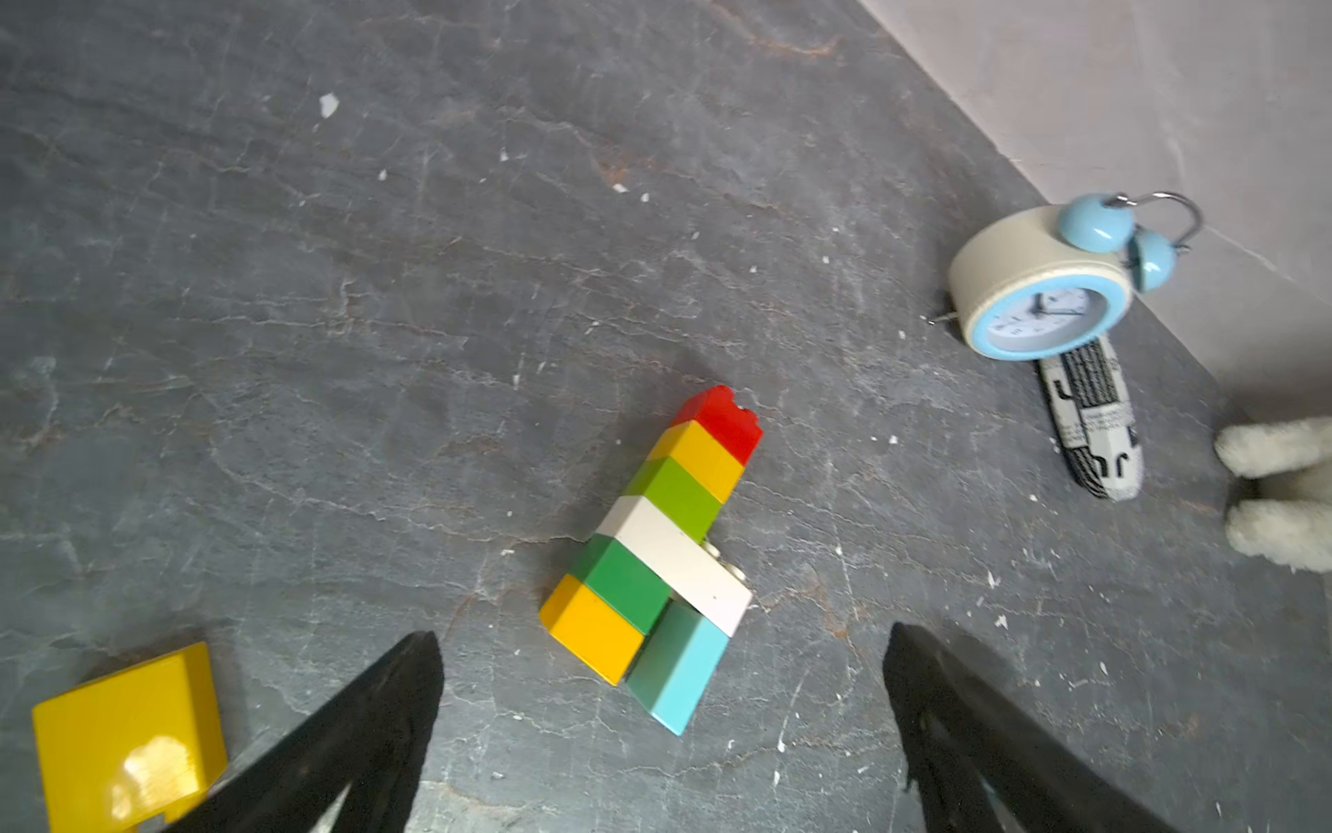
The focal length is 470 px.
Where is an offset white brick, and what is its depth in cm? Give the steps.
Position in the image: (678, 568)
Endpoints: (664, 581), (694, 542)
Size in the image = √((694 − 664)² + (581 − 542)²) = 49 px
Physical size ≈ 1.9 cm
Distance = focal length × physical size ÷ size in the image = 470 × 1.9 ÷ 49 = 18.2 cm
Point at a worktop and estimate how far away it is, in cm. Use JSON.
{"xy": [288, 360], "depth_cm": 17.7}
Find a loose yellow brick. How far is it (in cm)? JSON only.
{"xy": [130, 735], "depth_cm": 13.3}
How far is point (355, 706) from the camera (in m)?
0.07
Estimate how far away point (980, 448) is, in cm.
32.5
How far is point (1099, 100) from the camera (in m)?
0.38
